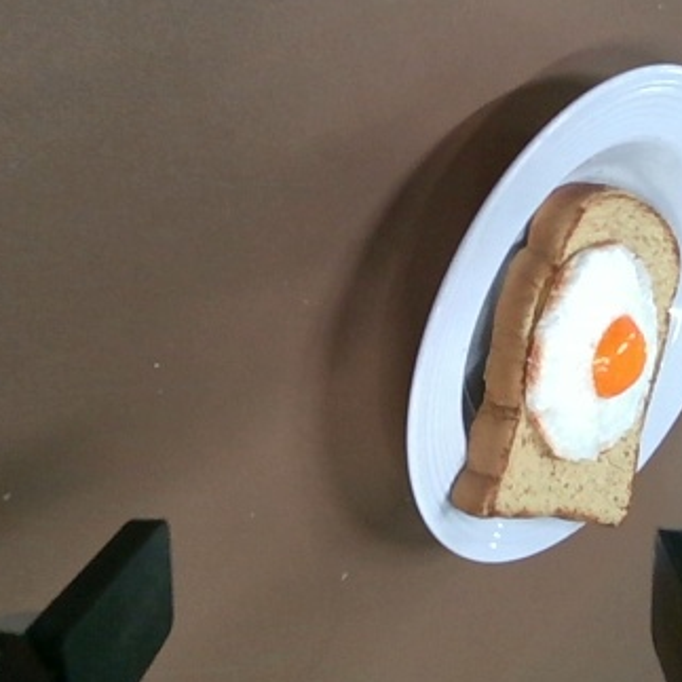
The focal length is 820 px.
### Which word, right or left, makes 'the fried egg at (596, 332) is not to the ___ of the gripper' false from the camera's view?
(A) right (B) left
A

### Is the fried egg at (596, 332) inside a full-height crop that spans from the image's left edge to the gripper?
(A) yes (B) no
B

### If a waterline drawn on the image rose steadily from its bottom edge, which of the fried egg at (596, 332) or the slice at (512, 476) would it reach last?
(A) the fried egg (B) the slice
A

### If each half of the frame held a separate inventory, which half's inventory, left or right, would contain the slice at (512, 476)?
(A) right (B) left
A

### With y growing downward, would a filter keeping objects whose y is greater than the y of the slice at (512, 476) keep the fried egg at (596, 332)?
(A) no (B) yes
A

